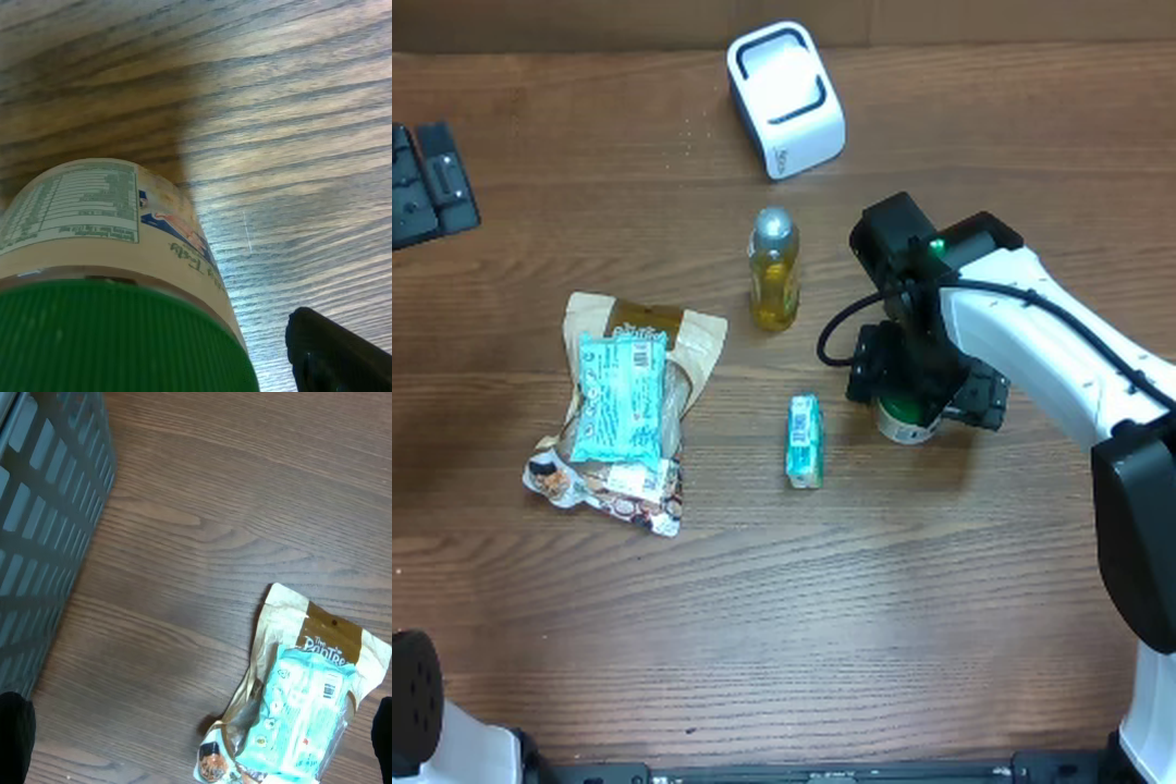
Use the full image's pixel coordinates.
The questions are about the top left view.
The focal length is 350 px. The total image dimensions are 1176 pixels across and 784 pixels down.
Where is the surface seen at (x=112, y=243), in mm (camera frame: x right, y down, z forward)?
(-16, 9, 66)

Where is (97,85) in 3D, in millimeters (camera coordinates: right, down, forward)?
(-29, -32, 99)

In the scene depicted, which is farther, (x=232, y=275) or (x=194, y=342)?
(x=232, y=275)

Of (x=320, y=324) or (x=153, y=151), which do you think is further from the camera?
(x=153, y=151)

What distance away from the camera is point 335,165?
125 mm

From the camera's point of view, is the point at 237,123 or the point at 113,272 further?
the point at 237,123

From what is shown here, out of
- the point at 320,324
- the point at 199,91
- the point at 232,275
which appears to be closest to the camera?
the point at 320,324

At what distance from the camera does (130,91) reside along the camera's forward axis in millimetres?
102

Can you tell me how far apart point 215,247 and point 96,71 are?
7.3 cm

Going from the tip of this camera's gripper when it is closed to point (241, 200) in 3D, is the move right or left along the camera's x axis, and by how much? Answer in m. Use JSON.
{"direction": "right", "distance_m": 0.031}

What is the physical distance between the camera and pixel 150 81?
10.2cm

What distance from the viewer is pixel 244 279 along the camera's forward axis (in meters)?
0.14

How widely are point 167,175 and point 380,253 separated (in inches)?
3.43

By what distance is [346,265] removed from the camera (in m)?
0.14

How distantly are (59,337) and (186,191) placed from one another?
76 mm

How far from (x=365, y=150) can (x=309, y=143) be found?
1.9 centimetres

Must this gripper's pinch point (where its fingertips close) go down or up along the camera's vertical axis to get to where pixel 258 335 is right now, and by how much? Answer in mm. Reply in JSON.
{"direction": "down", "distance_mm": 24}

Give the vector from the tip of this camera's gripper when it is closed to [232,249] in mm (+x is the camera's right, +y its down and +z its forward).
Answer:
(29, -15, 39)

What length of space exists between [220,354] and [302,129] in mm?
80

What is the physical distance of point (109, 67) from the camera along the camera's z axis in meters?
0.10

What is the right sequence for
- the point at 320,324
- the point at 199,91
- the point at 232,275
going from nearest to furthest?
the point at 320,324 → the point at 199,91 → the point at 232,275

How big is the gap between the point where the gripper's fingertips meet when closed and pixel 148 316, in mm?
43

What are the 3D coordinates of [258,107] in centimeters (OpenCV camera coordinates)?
(1.8, -2.7, 11.1)

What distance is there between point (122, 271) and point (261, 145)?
0.07m

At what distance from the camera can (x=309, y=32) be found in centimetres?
10.5

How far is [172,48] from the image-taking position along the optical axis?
9.9cm

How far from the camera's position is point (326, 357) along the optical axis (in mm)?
75
